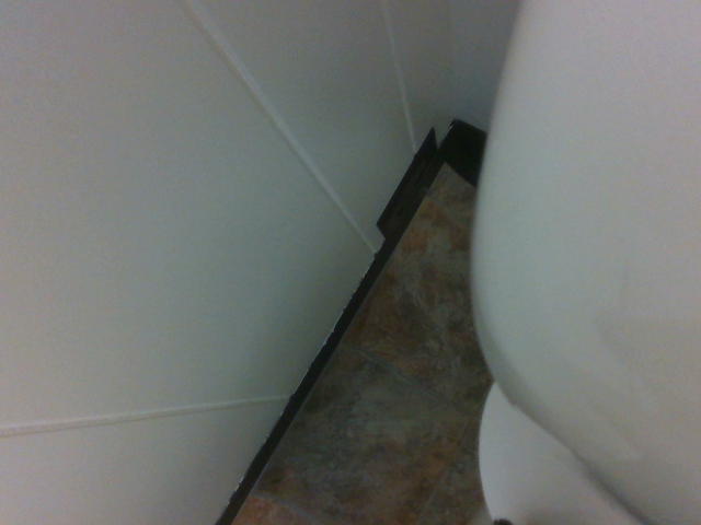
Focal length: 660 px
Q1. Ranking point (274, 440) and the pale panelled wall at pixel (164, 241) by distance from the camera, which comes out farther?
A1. Point (274, 440).

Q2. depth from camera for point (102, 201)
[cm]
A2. 26.2 cm.

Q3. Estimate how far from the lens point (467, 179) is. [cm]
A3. 73.1 cm.

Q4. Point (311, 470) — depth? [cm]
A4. 71.6 cm.

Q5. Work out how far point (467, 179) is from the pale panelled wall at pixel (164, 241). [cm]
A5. 47.6 cm.

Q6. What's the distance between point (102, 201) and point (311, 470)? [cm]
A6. 52.3 cm.

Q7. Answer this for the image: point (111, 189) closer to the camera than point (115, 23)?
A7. No.

